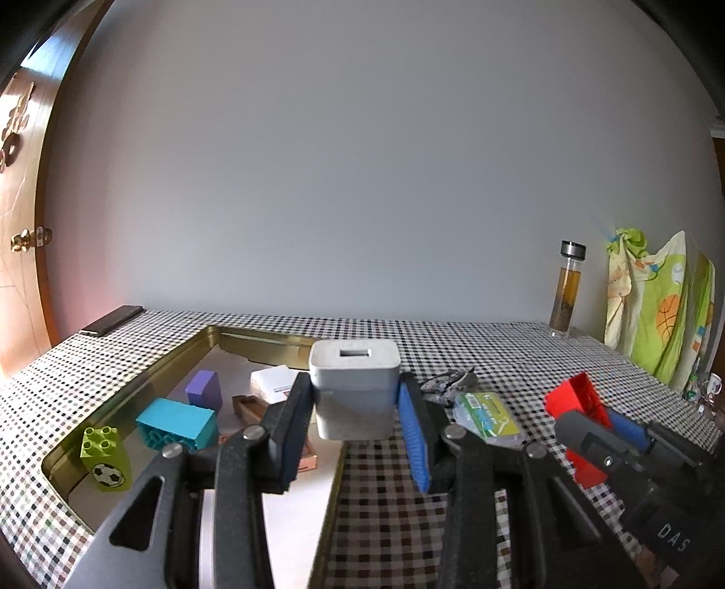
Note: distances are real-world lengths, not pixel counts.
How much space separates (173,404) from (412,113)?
59.5 cm

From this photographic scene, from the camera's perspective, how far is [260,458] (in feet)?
0.23

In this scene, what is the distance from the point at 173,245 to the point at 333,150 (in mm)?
385

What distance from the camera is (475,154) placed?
0.47 meters

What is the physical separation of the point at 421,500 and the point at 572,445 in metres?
0.12

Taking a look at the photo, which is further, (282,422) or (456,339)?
(456,339)

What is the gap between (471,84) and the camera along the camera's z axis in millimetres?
415

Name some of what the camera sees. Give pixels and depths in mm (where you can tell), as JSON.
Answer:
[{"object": "glass bottle", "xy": [567, 290]}, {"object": "purple block", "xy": [205, 388], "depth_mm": 211}, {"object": "green-labelled packet", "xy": [487, 415], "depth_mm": 228}, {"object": "white box", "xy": [274, 383], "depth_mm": 250}, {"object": "white USB charger", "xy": [355, 385], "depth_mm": 108}, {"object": "lime football brick", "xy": [105, 458]}]

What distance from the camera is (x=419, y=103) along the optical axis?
432mm

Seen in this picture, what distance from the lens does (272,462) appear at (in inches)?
2.72

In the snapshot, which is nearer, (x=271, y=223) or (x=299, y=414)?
(x=299, y=414)

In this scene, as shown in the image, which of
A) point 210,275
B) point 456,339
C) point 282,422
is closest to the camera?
point 282,422

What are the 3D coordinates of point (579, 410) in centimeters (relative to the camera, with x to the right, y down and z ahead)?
(11.4, 5.1, 9.9)

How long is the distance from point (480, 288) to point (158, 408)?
23.20 inches

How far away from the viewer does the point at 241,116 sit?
0.42 meters

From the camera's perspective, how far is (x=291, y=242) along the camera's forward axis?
1.669 ft

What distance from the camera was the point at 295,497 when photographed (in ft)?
0.52

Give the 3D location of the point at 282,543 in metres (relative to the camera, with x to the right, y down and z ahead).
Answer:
(-0.044, 0.144, 0.121)
